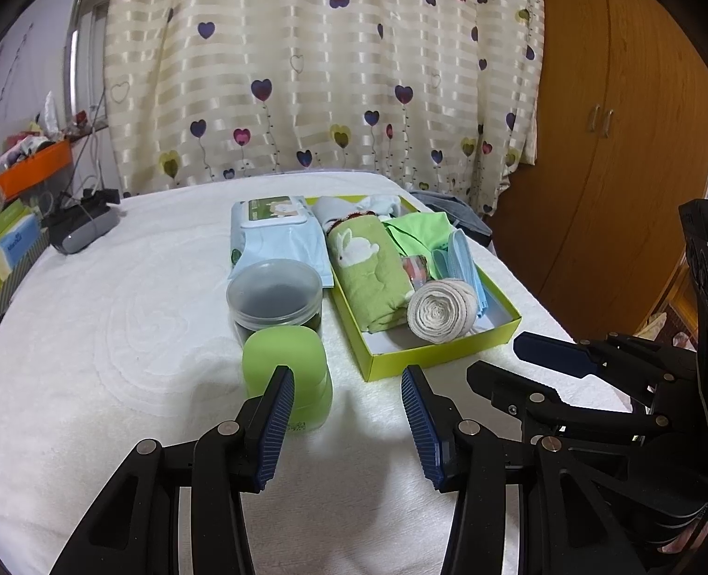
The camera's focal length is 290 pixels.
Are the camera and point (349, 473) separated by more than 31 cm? No
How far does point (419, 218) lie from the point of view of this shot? 31.7 cm, roughly.
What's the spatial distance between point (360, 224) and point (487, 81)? 90.5 cm or so.
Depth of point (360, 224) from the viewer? The depth is 27.0 cm.
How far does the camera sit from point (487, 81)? Depth: 71.4 cm.
